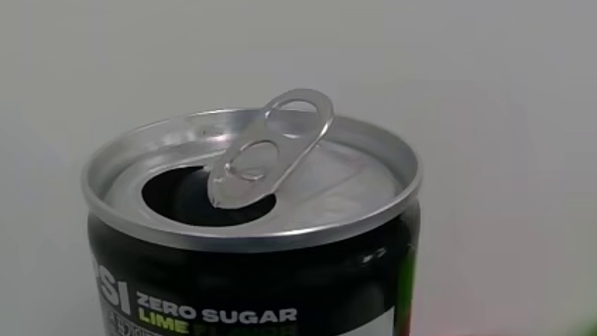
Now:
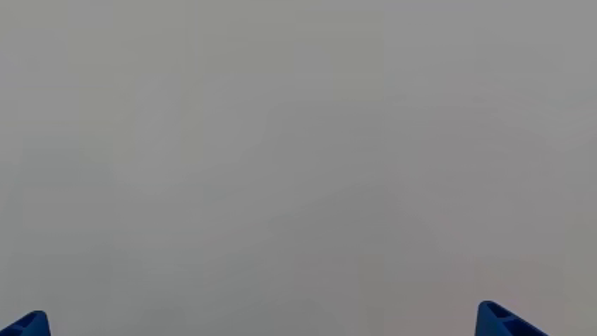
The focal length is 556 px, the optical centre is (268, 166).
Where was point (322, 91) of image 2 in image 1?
[362, 64]
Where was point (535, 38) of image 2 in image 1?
[533, 38]
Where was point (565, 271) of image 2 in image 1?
[538, 246]
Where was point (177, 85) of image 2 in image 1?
[245, 45]
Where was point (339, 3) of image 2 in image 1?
out of view
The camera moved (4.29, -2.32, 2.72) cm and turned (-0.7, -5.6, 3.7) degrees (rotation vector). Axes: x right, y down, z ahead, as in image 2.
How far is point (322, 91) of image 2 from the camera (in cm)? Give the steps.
Match in image 1: (362, 64)
Lens distortion: small
With the camera's turn undone = (362, 64) rotated by (0.7, 5.6, -3.7) degrees = (412, 47)
Parallax in x = 412 - 322 = 90 px
Pixels from centre = 412 - 268 = 144 px
Depth = (focal length * move right - pixels from centre * move ahead) / parallax = (556 * 4.29 - 144 * 2.72) / 90 = (2385.24 - 391.68) / 90 = 1993.56 / 90 = 22.2 cm
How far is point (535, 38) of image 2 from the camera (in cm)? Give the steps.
Match in image 1: (533, 38)
Lens distortion: small
With the camera's turn undone = (533, 38) rotated by (0.7, 5.6, -3.7) degrees = (594, 4)
Parallax in x = 594 - 535 = 59 px
Pixels from centre = 594 - 268 = 326 px
Depth = (focal length * move right - pixels from centre * move ahead) / parallax = (556 * 4.29 - 326 * 2.72) / 59 = (2385.24 - 886.72) / 59 = 1498.52 / 59 = 25.4 cm
